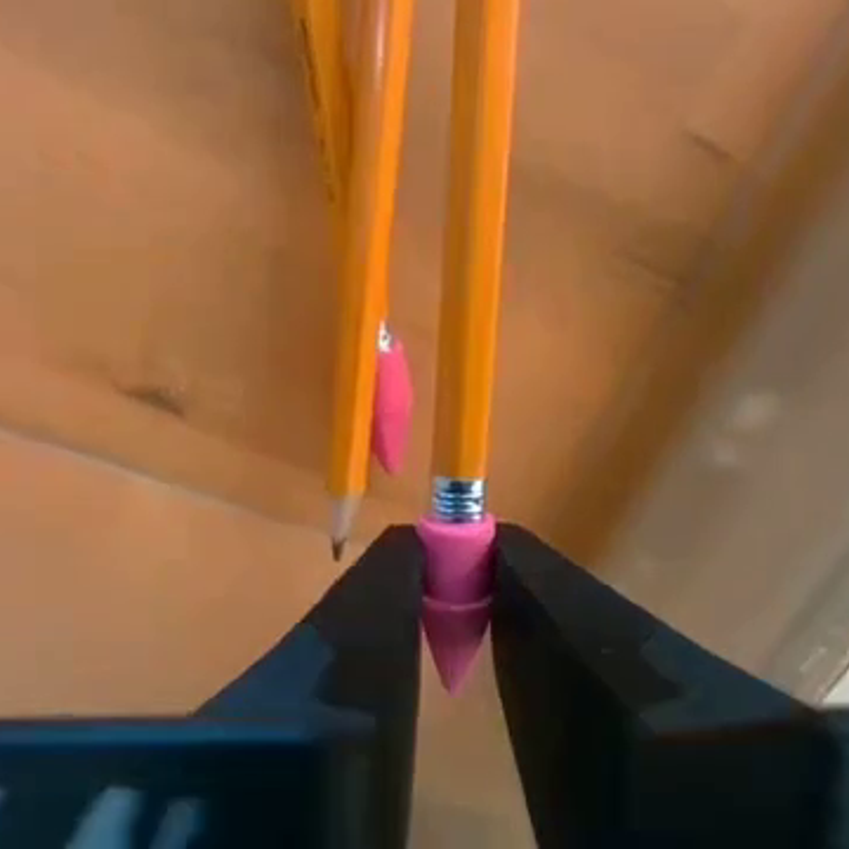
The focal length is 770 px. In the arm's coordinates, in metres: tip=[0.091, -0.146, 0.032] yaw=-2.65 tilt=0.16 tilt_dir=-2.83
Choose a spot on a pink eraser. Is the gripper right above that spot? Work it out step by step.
Pink eraser: at (392, 376)
Where the gripper would land: (465, 556)
Offset right in the image ≈ -0.004 m
Offset up in the image ≈ 0.012 m
Image right, in the arm's axes = (cos(yaw), sin(yaw)) = (cos(-2.65), sin(-2.65)) = (-0.882, -0.472)
Image up, in the arm's axes = (-sin(yaw), cos(yaw)) = (0.472, -0.882)
Move = offset right * image right + offset up * image up = -0.004 * (-0.882, -0.472) + 0.012 * (0.472, -0.882) = (0.009, -0.009) m
New position = tip + move = (0.091, -0.146) + (0.009, -0.009) = (0.100, -0.155) m
Length of the move = sqrt(0.009^2 + (-0.009)^2) = 0.013 m
Lined up (within 0.02 m)? 0.013 < 0.02, so yes
